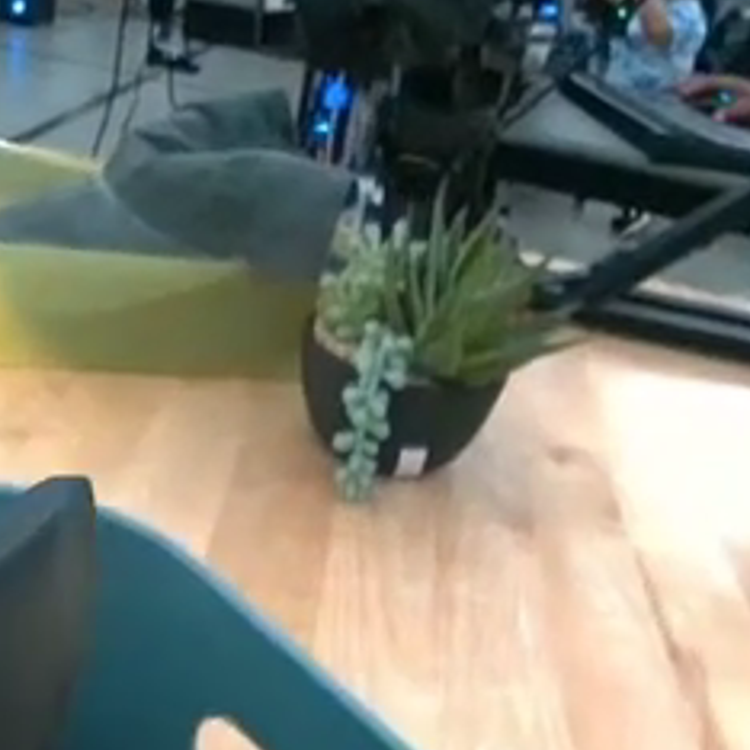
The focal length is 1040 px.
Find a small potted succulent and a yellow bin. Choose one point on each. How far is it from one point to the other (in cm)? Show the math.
Small potted succulent: pixel (431, 328), depth: about 45.9 cm
Yellow bin: pixel (46, 309), depth: about 51.9 cm
Difference across the image: about 18.7 cm
Depth difference = 51.9 - 45.9 = 6.0 cm
Straight-line distance = sqrt(difference across the image^2 + depth difference^2) = sqrt(18.7^2 + 6.0^2) = 19.6 cm
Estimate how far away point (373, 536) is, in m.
0.45
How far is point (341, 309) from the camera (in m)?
0.48
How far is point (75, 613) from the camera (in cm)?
9.9
